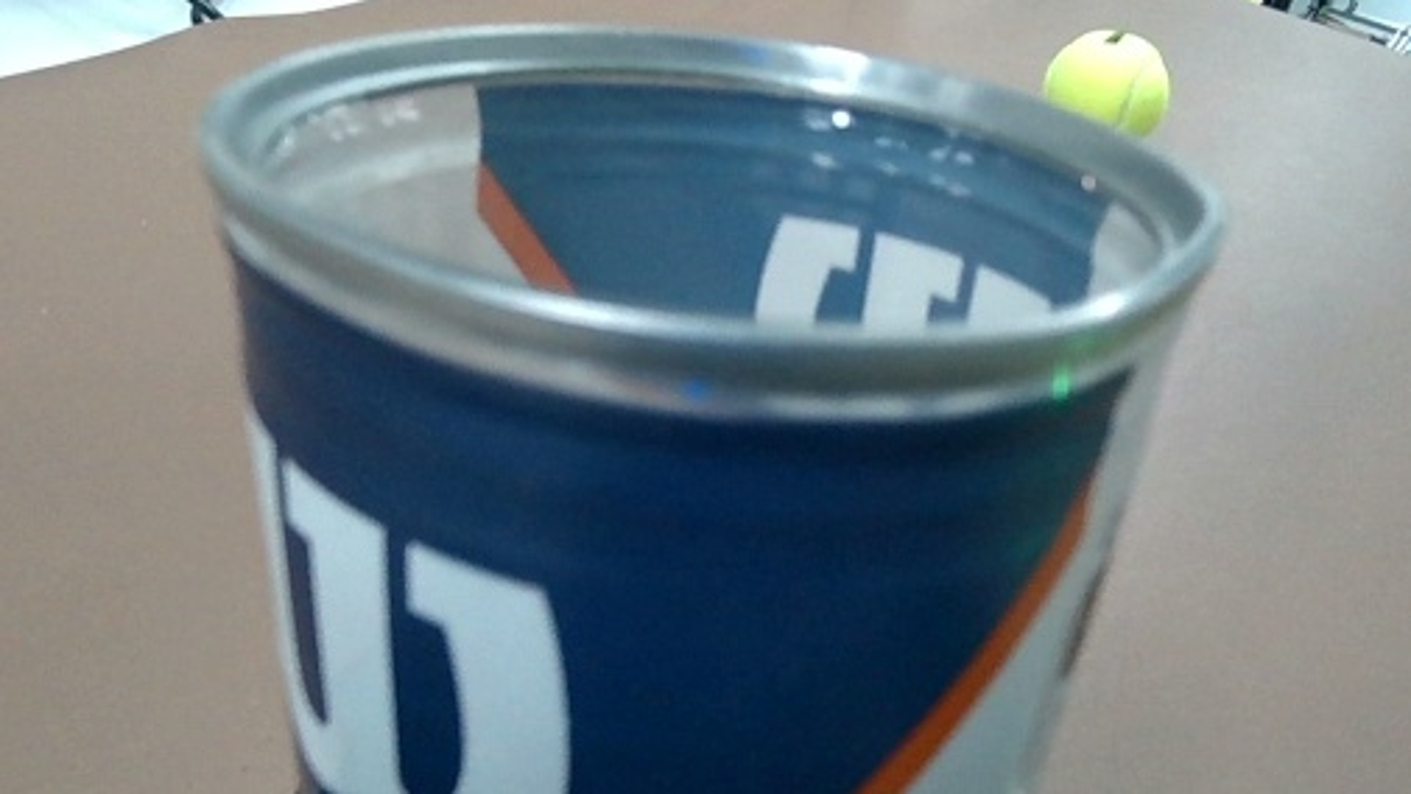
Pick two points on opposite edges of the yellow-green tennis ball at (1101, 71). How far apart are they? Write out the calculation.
Physical span ≈ 6.4 cm
Endpoints: (1056, 54), (1168, 98)
Apparent span = √((1168 - 1056)² + (98 - 54)²) = 120 px
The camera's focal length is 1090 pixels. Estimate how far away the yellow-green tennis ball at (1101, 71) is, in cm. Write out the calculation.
Distance from the camera = focal length · physical span / apparent span = 1090 · 6.4 / 120 = 58.1 cm
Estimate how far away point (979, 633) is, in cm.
8.5
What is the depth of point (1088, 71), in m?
0.579
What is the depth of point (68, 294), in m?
0.388
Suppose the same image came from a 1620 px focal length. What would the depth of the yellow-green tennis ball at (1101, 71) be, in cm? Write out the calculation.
Distance from the camera = focal length · physical span / apparent span = 1620 · 6.4 / 120 = 86.4 cm
